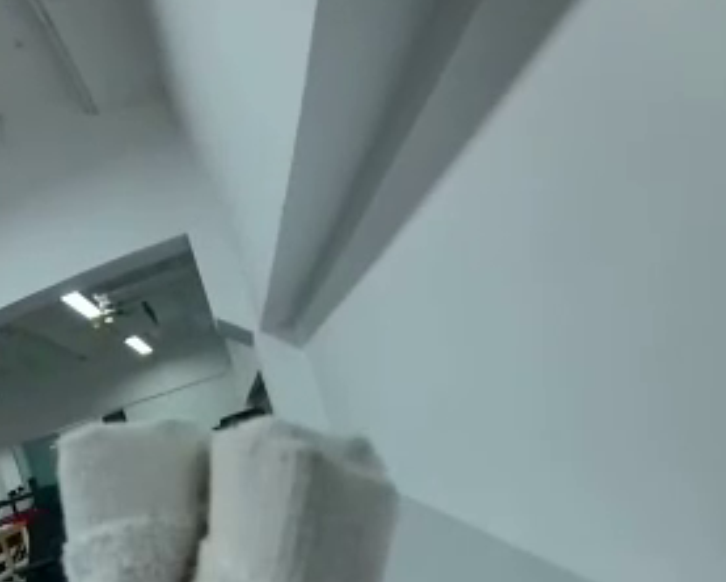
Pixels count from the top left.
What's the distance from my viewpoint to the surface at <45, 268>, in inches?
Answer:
69.3
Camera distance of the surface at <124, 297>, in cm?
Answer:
378.7
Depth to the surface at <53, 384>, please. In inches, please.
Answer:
177.4
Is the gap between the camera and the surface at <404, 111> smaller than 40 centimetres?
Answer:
No
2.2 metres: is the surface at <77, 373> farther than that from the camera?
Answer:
Yes
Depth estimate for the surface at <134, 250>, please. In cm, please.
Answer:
192.6
